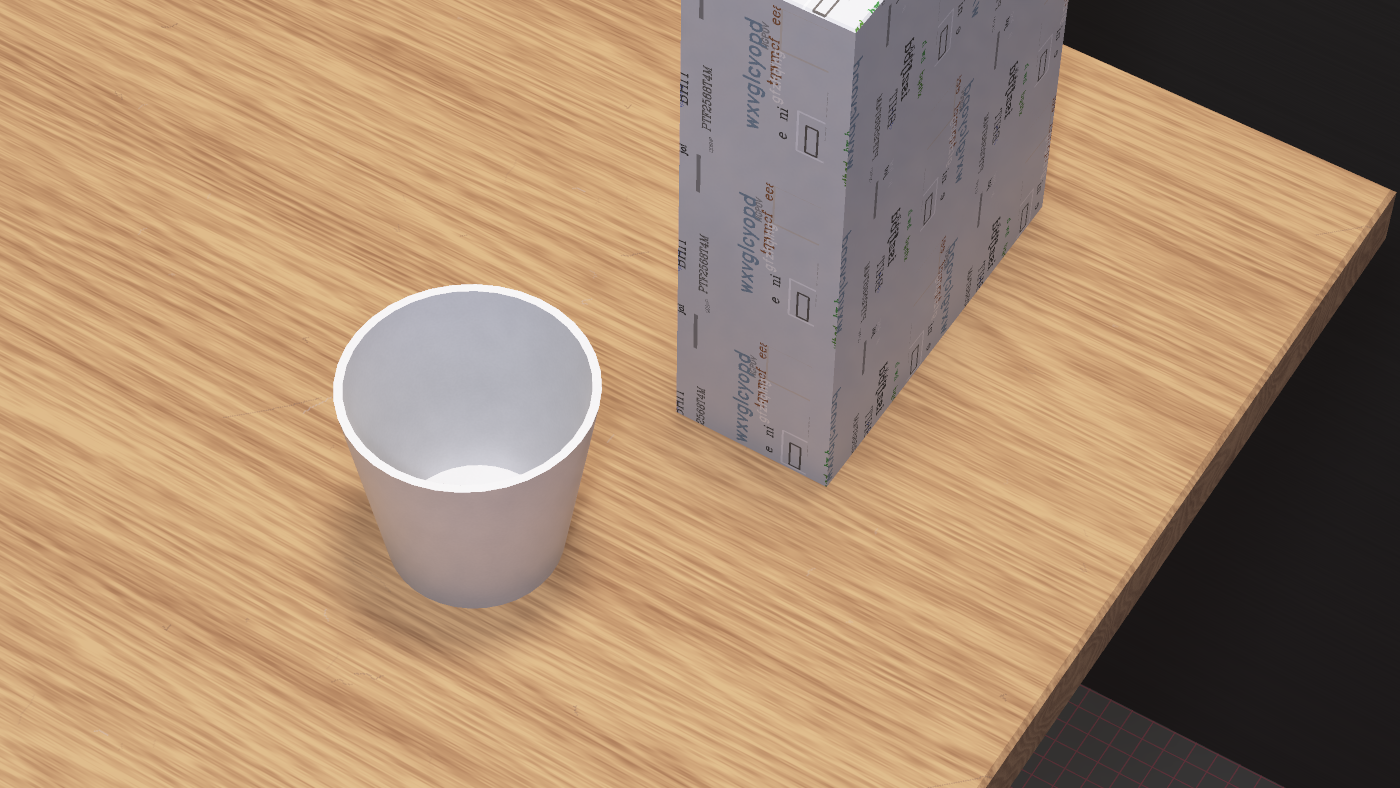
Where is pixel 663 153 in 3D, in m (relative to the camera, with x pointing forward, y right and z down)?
(1.385, -0.014, -0.090)

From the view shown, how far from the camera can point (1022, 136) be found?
1309 mm

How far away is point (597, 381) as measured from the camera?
3.970 feet

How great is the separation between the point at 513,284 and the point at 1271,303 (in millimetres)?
275

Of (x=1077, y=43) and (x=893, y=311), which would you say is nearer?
(x=893, y=311)

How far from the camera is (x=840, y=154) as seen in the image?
1156mm

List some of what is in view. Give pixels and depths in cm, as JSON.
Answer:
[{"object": "cup", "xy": [470, 423], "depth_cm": 127.3}]

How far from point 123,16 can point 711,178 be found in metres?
0.327

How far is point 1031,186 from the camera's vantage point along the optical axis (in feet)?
4.415

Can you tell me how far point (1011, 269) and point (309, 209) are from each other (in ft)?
0.849

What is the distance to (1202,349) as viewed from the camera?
1.328m

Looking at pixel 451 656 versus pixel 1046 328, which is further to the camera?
pixel 1046 328

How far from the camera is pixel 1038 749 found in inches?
89.63

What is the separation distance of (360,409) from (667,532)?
4.68 inches

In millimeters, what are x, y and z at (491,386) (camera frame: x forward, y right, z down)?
(1261, -71, -3)

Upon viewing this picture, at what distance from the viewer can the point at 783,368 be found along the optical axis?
1.252 metres

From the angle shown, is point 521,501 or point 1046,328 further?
point 1046,328

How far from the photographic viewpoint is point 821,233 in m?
1.189
